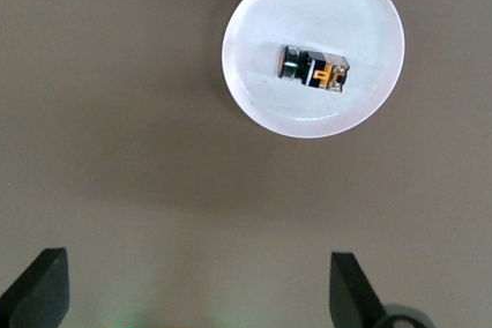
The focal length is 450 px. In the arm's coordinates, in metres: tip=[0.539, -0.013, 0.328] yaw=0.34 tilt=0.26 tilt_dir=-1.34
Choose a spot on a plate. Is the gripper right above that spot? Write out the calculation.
Plate: pixel (315, 6)
Going straight down, the gripper lands at: (227, 45)
Gap right in the image ≈ 0.089 m
Gap up in the image ≈ 0.036 m
Image right, in the arm's axes = (cos(yaw), sin(yaw)) = (cos(0.34), sin(0.34)) = (0.943, 0.333)
Image up, in the arm's axes = (-sin(yaw), cos(yaw)) = (-0.333, 0.943)
Move = gap right × image right + gap up × image up = 0.089 × (0.943, 0.333) + 0.036 × (-0.333, 0.943) = (0.072, 0.064) m
New position = tip + move = (0.539, -0.013) + (0.072, 0.064) = (0.611, 0.051) m
Distance to move = √(0.072² + 0.064²) = 0.096 m
Lined up (within 0.02 m)? 0.096 ≥ 0.02, so no
